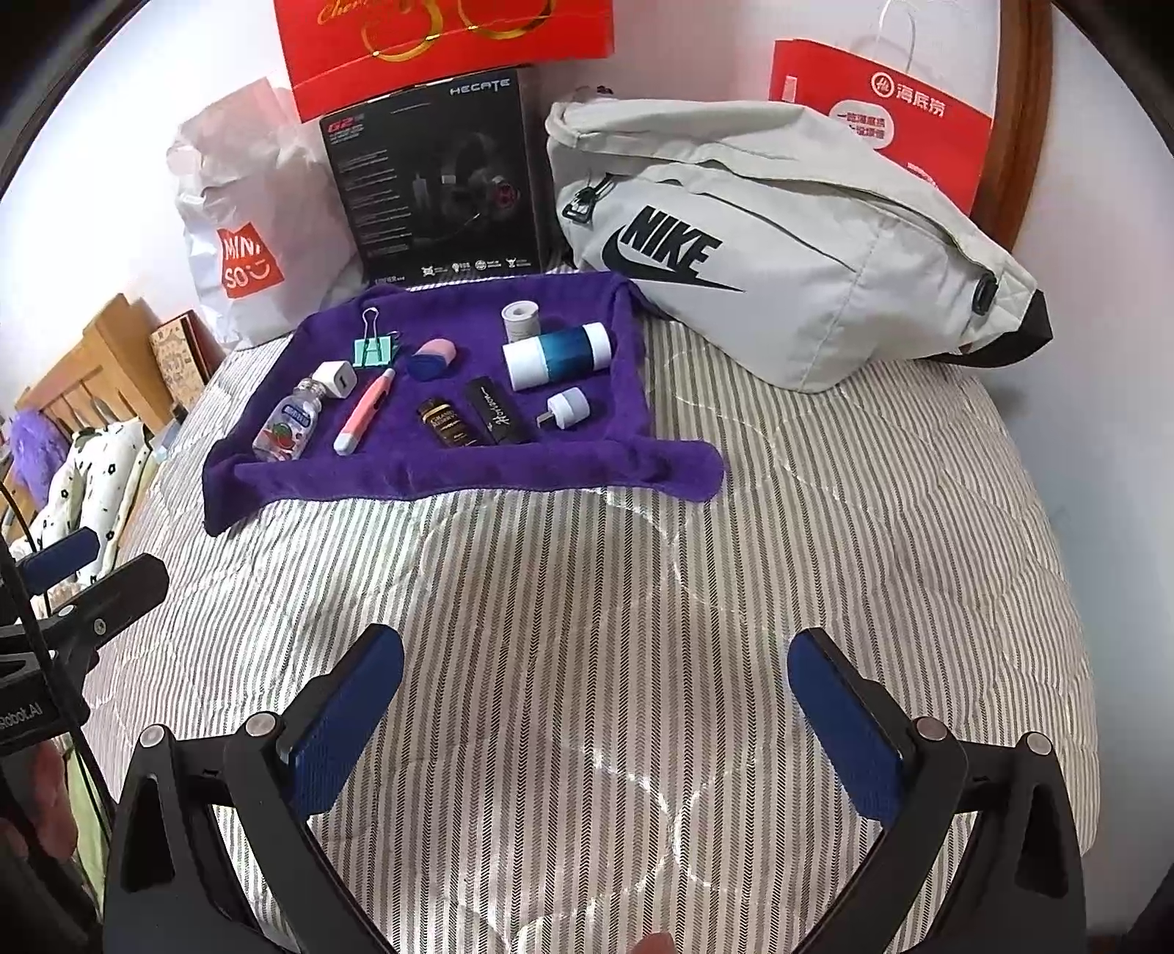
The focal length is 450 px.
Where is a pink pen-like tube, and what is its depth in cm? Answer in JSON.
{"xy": [362, 413], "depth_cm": 31.2}
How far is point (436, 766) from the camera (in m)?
0.190
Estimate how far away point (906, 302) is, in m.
0.220
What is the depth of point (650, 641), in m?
0.226
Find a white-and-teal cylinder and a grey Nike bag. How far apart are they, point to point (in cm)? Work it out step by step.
White-and-teal cylinder: pixel (556, 354), depth: about 30.4 cm
Grey Nike bag: pixel (778, 243), depth: about 24.7 cm
Difference in the image plane: about 16.4 cm
Depth difference = 30.4 - 24.7 = 5.7 cm
Distance = sqrt(difference in the image plane^2 + depth difference^2) = sqrt(16.4^2 + 5.7^2) = 17.4 cm
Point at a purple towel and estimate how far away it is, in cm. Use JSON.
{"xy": [412, 470], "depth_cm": 26.0}
